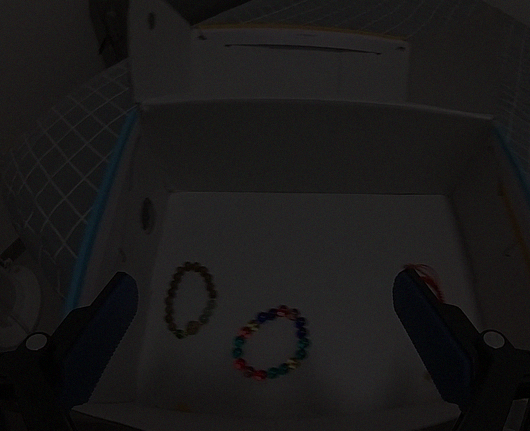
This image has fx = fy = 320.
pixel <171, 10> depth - 30.7 cm
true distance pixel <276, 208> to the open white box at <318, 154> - 7.2 cm
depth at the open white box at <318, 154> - 28.5 cm
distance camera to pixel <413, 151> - 27.6 cm
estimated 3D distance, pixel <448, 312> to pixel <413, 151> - 23.3 cm
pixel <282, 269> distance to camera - 28.8 cm
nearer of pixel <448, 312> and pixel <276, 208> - pixel <448, 312>
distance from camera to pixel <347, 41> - 41.3 cm
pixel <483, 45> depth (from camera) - 23.6 cm
